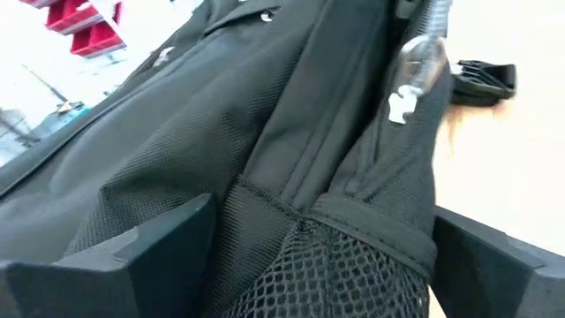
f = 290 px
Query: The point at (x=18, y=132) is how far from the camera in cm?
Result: 278.8 cm.
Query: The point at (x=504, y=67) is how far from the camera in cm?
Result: 18.3 cm.
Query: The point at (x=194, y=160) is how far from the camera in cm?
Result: 10.2 cm.
